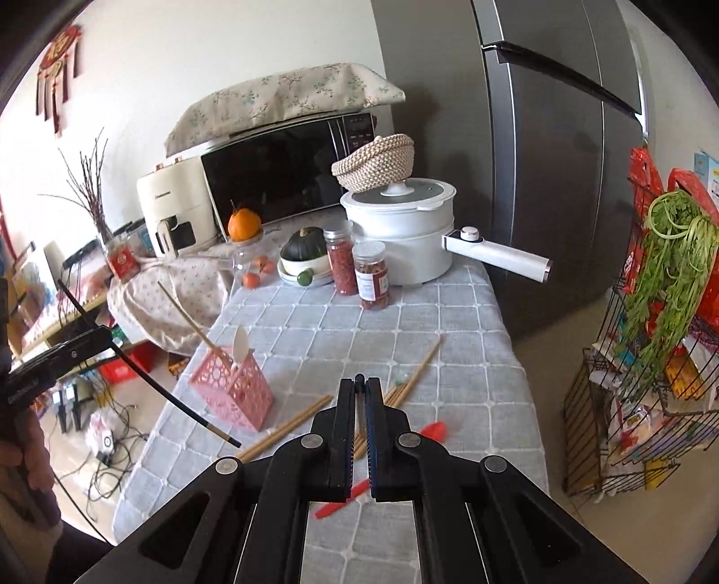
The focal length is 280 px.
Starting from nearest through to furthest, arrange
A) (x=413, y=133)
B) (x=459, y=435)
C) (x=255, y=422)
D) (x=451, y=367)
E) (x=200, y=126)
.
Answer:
(x=459, y=435) → (x=255, y=422) → (x=451, y=367) → (x=200, y=126) → (x=413, y=133)

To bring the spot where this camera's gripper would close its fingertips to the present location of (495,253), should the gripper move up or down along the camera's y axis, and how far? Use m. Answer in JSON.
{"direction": "up", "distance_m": 0.146}

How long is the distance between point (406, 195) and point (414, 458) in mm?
512

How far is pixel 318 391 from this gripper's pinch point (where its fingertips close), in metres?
0.286

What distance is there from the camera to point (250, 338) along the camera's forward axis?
1.676ft

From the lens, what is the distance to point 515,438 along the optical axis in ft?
0.921

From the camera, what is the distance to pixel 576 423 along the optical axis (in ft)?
1.431

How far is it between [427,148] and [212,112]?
60.5cm

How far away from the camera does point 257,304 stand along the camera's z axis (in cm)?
60.0

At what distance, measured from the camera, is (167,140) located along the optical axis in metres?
0.418

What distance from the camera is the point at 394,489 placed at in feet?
0.215

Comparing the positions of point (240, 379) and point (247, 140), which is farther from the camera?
point (247, 140)

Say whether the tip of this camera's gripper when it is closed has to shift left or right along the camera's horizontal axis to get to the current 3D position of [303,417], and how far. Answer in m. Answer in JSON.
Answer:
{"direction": "left", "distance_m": 0.082}

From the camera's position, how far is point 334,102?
0.513m

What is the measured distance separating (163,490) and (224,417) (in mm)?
164

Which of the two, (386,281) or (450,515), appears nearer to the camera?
(450,515)

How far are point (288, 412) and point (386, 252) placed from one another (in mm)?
325

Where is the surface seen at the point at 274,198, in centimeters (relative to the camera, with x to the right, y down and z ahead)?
(-22.6, -30.5, 65.1)

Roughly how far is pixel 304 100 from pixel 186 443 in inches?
29.24

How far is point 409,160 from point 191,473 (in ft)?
2.149

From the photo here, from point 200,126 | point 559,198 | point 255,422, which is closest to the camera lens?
point 255,422

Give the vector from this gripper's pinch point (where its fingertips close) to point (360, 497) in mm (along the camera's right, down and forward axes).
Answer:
(-3, 168, 134)

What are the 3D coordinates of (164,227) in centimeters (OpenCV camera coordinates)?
(-53.1, -23.7, 57.9)

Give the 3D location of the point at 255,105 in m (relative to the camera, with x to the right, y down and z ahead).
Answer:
(-0.247, -0.491, 0.471)

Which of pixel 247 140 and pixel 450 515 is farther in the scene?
pixel 247 140

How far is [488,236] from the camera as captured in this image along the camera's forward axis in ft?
1.993

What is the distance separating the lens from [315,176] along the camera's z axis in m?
0.648
